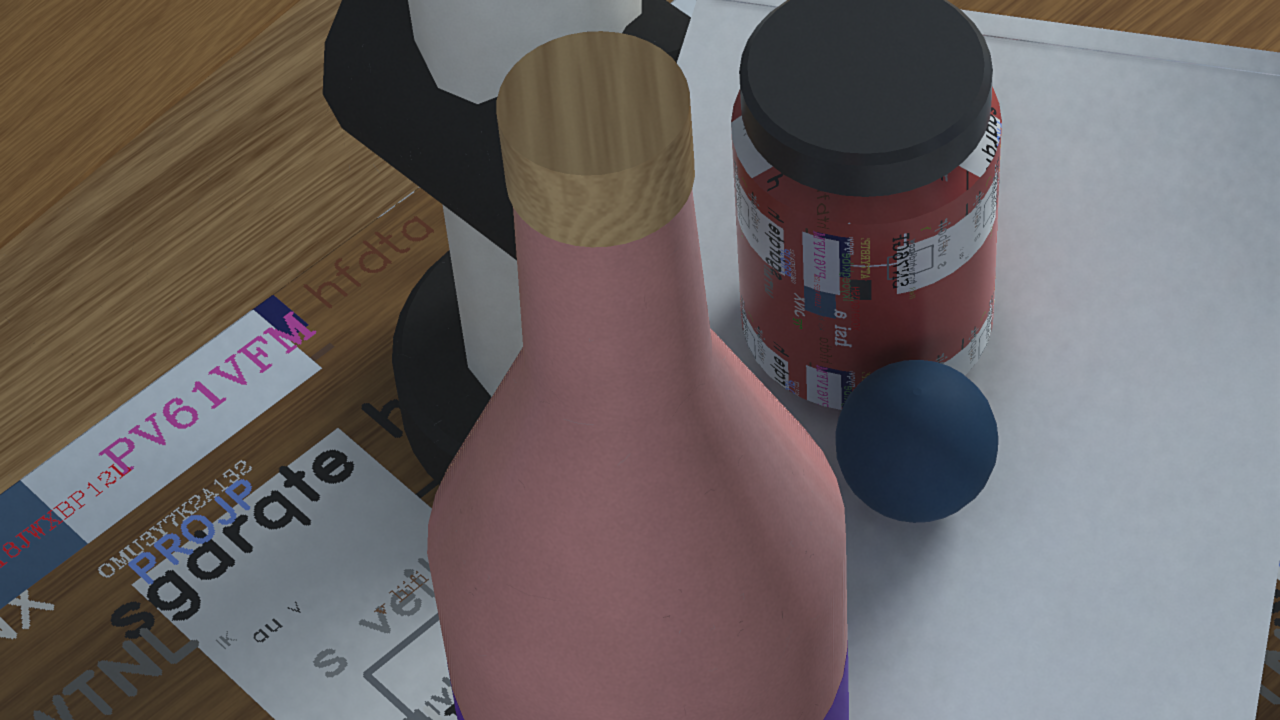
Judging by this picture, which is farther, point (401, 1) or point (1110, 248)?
point (401, 1)

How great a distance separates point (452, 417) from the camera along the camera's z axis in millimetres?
1188

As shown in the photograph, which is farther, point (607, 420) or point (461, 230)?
point (461, 230)

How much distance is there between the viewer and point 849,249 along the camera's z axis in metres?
0.80

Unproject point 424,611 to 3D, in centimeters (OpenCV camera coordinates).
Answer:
(-7.5, 8.8, 118.0)

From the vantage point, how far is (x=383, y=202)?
2.29 meters

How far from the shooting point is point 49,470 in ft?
4.03

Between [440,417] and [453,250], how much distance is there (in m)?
0.07

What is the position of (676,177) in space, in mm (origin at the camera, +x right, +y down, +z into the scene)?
(6, -28, 521)

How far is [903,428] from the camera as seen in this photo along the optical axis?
80.6 cm

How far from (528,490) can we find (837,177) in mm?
229

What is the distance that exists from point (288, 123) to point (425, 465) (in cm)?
116.6

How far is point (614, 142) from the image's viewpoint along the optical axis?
1.688ft

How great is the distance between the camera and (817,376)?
0.84m

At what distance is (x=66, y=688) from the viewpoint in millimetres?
1168

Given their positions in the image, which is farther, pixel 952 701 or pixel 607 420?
pixel 952 701

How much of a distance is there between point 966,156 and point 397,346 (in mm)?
452
